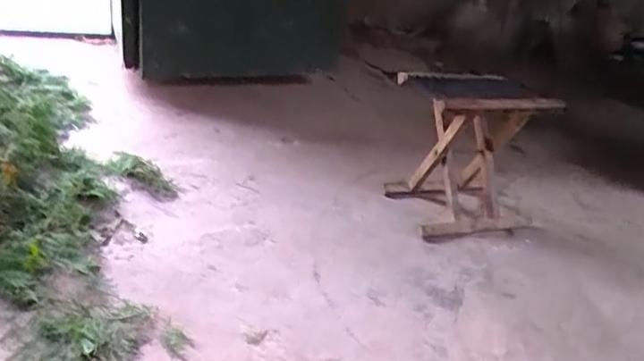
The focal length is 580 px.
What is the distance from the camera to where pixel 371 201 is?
4.683ft

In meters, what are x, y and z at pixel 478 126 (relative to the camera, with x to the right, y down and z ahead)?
(0.365, -0.126, 1.344)

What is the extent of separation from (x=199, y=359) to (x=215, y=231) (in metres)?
0.40

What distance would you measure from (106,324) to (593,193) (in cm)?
126.5

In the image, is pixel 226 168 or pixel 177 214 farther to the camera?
pixel 226 168

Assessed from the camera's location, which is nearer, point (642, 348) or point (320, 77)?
point (642, 348)

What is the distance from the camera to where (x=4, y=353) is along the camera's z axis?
34.70 inches

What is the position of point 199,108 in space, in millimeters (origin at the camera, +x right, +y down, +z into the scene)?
(-364, -214, 1719)

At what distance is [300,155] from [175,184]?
0.38 meters

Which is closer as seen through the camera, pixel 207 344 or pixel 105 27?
pixel 207 344

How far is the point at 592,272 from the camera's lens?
1.26m

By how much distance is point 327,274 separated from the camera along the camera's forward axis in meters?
1.23

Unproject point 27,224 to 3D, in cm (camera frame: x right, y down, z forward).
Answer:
(-58.2, 8.7, 114.1)

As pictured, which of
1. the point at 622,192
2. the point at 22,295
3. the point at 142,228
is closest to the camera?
the point at 22,295

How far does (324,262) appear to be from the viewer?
124.2cm

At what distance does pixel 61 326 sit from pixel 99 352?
0.290ft

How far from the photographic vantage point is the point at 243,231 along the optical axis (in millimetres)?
1311

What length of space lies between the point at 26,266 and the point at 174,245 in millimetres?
302

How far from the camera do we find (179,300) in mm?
1095

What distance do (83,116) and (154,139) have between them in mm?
222

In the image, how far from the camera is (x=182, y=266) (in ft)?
3.98

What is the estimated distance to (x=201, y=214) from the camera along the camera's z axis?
1.34m

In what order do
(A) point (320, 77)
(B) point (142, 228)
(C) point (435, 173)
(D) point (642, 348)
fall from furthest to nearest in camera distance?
(A) point (320, 77) → (C) point (435, 173) → (B) point (142, 228) → (D) point (642, 348)
